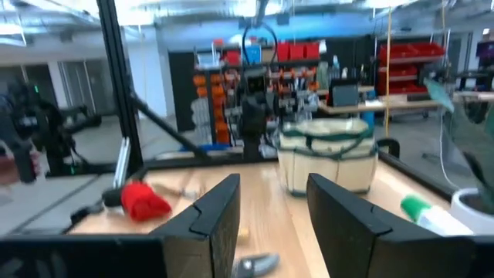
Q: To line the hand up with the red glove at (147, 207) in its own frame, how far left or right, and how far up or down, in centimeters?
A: The alignment correction needed for the red glove at (147, 207) in the tool frame is 20.4 centimeters left and 22.8 centimeters down.
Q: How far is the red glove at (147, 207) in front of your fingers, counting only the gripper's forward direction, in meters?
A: Along where the gripper points, the separation between its tips and the red glove at (147, 207) is 0.303 meters.
